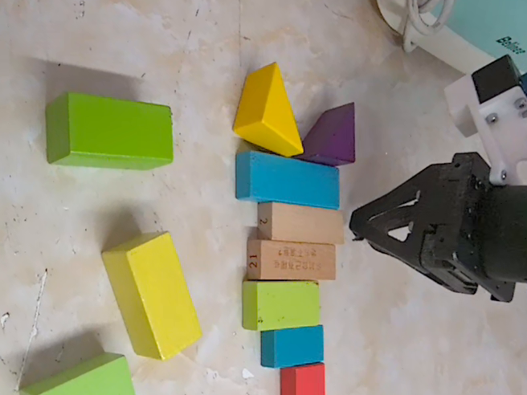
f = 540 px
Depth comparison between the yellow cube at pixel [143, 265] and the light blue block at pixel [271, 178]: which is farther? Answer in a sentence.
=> Out of the yellow cube at pixel [143, 265] and the light blue block at pixel [271, 178], the one further from the camera is the light blue block.
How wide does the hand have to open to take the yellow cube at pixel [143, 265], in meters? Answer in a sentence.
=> In reality, the yellow cube at pixel [143, 265] is 0.038 m wide.
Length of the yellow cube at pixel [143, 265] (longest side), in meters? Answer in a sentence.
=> Lengthwise, the yellow cube at pixel [143, 265] comes in at around 0.062 m.
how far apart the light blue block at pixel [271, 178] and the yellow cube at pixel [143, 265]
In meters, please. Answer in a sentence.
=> The Euclidean distance from the light blue block at pixel [271, 178] to the yellow cube at pixel [143, 265] measures 0.123 m.
